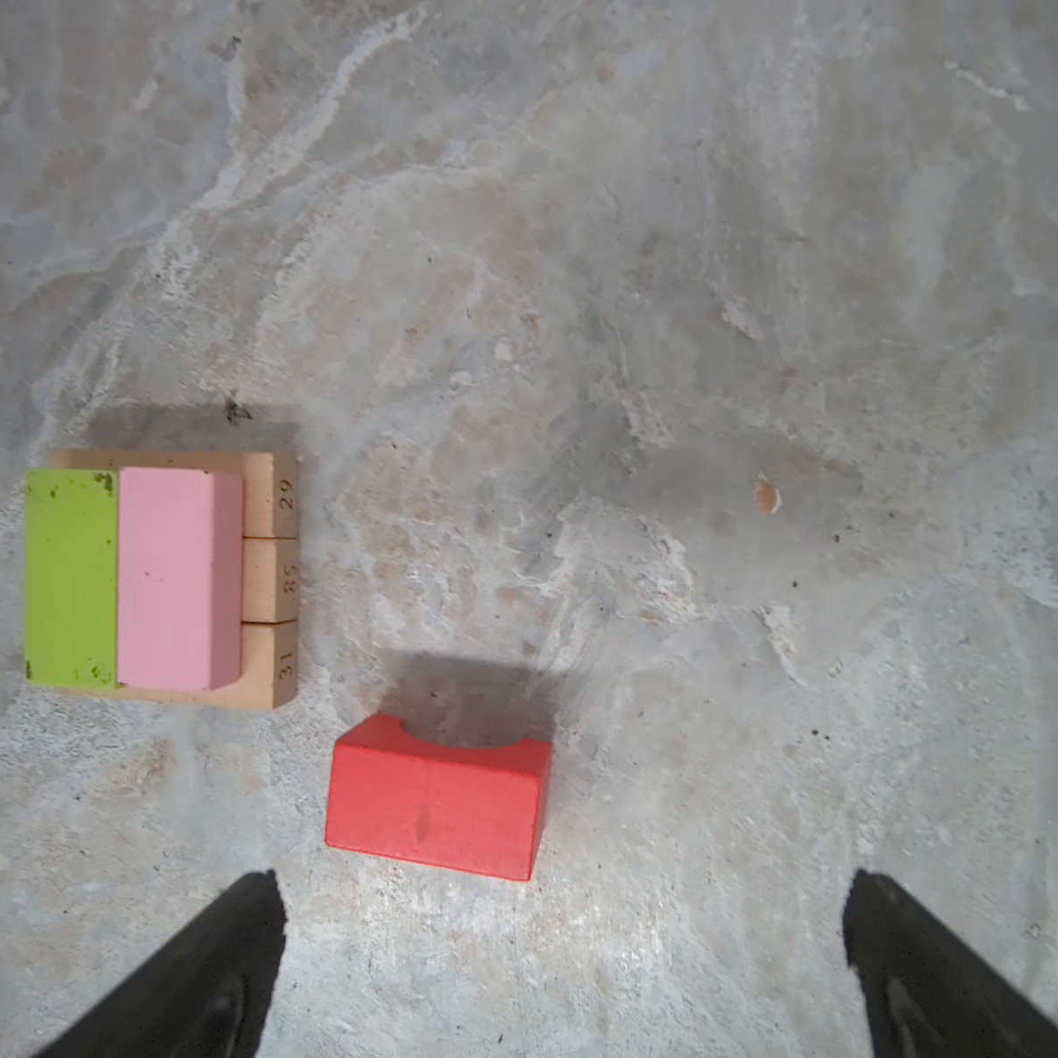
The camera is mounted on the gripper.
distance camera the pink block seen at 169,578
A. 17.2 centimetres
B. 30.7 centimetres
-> A. 17.2 centimetres
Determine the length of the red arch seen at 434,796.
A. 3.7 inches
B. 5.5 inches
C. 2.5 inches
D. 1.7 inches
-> C. 2.5 inches
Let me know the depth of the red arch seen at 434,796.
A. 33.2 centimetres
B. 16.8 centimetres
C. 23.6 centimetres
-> B. 16.8 centimetres
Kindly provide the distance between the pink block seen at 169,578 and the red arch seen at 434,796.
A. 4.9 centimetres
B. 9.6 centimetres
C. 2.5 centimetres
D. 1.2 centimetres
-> B. 9.6 centimetres
